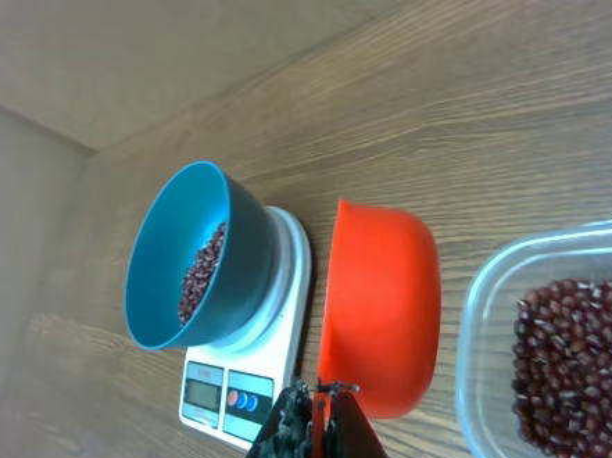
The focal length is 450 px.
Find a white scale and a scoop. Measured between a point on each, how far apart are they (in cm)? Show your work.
White scale: pixel (239, 368), depth ~ 40.6 cm
Scoop: pixel (380, 328), depth ~ 11.8 cm
Offset in the image plane ~ 12.9 cm
Depth offset = 40.6 - 11.8 = 28.8 cm
Distance = sqrt(offset in the image plane**2 + depth offset**2) = sqrt(12.9**2 + 28.8**2) = 31.6 cm
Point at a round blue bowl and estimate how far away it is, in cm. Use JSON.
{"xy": [201, 200], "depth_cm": 44.6}
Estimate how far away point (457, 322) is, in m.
0.300
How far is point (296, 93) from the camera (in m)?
0.526
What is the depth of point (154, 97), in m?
0.731
